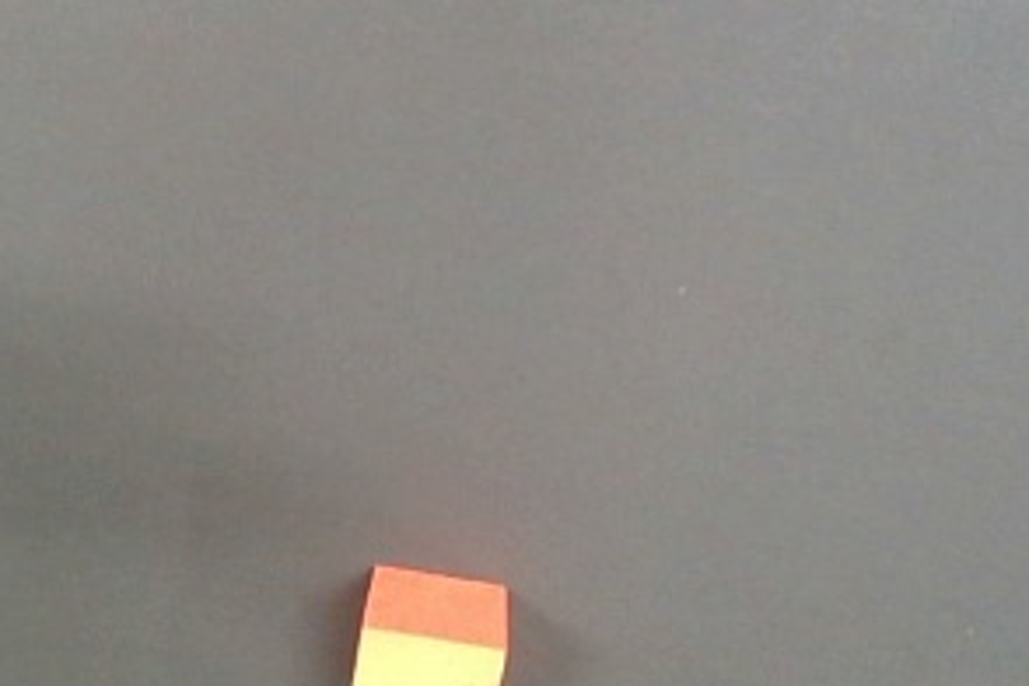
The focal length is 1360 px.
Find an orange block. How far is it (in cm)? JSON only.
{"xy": [439, 628], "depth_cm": 56.9}
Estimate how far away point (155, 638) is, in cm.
63.1
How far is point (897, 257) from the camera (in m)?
0.567
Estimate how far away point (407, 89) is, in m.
0.570
